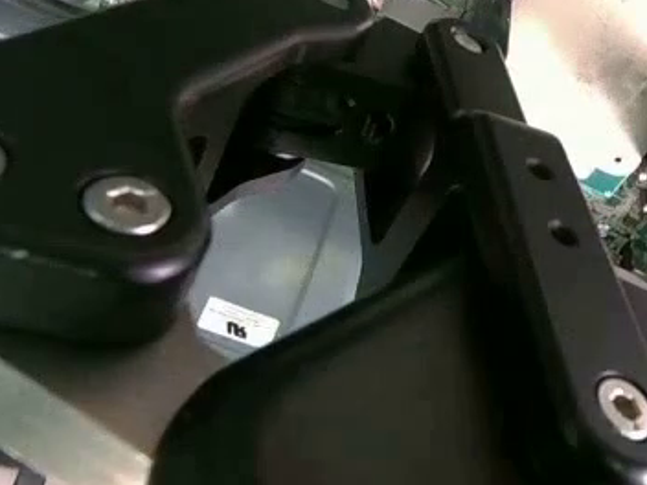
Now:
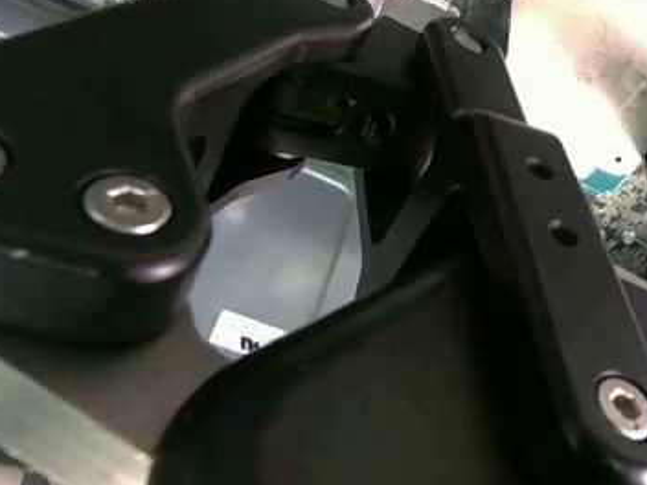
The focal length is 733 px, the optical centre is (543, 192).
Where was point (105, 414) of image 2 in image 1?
on the gripper
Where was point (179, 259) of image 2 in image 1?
on the gripper
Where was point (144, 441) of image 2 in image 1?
on the gripper
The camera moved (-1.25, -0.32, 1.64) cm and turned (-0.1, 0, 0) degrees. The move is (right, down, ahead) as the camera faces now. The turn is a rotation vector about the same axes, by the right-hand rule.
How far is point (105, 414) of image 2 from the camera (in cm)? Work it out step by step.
Same point in image 1: it moves with the camera, so can't triangulate
Depth by eye: about 5.9 cm
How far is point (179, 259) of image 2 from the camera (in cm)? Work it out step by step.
Same point in image 1: it moves with the camera, so can't triangulate
Depth by eye: about 6.2 cm
